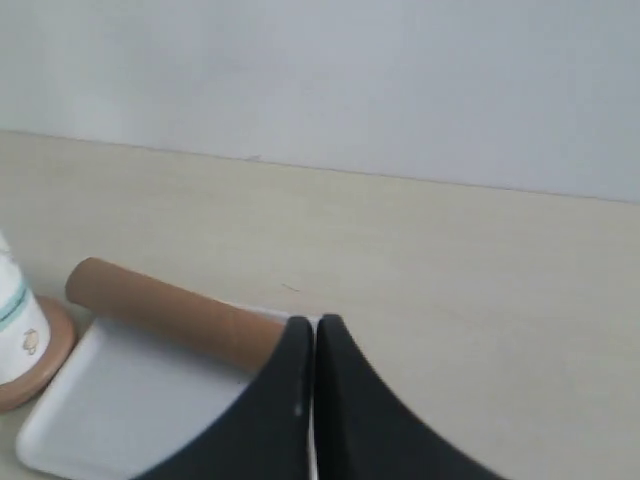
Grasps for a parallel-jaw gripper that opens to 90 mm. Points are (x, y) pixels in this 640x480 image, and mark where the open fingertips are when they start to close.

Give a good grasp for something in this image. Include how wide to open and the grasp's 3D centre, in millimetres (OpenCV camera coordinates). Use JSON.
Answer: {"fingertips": [[151, 355], [206, 290]], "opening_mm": 89, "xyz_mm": [-140, 103, 500]}

